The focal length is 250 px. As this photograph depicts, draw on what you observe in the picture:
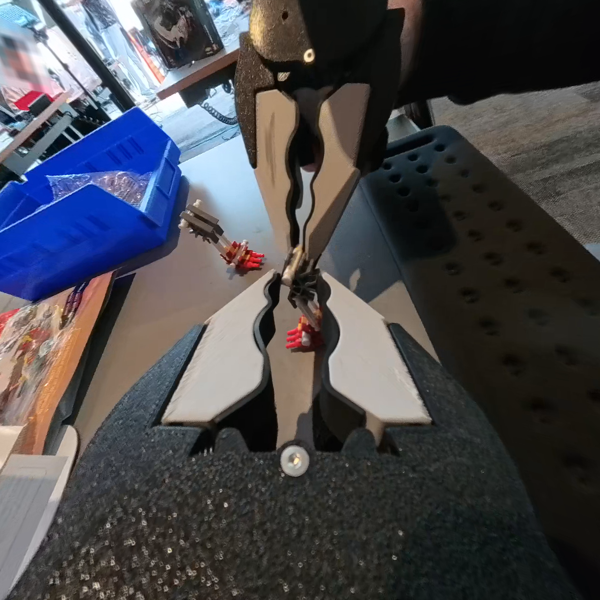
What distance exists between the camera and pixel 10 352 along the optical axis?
0.327 m

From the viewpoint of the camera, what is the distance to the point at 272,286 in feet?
0.390

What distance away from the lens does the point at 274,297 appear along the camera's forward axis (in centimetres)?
12.2

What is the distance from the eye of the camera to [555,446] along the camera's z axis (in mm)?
108

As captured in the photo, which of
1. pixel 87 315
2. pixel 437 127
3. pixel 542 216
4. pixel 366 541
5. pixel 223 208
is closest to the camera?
pixel 366 541

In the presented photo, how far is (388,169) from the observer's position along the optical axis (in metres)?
0.234

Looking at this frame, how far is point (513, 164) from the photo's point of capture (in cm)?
109.6

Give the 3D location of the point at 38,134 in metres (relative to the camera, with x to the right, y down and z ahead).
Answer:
(-1.853, -1.175, 1.787)

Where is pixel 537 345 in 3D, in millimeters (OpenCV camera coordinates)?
(121, 23, 128)

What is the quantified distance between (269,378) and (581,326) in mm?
158

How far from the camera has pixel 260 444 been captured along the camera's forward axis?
0.560 feet

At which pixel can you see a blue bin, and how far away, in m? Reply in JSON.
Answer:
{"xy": [81, 207], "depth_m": 0.280}

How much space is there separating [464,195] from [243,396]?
0.705 ft

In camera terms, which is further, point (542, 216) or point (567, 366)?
point (542, 216)

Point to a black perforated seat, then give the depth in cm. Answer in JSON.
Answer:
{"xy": [487, 259], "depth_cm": 16.0}

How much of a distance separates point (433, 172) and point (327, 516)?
249mm

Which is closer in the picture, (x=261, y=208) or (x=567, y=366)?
(x=567, y=366)

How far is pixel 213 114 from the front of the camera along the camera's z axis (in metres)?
1.721

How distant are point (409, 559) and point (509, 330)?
138 mm
